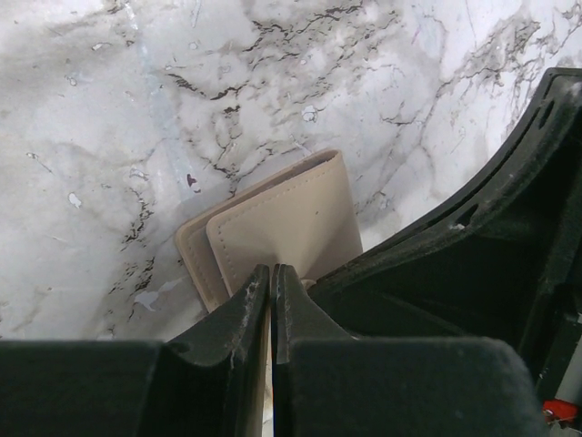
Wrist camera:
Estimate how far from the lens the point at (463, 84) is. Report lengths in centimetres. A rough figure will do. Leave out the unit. 24
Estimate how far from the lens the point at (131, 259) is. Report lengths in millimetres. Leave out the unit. 138
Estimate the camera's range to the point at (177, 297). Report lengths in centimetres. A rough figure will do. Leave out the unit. 15
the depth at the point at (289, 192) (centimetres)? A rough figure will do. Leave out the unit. 15
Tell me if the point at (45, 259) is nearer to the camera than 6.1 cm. No
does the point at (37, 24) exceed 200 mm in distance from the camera No
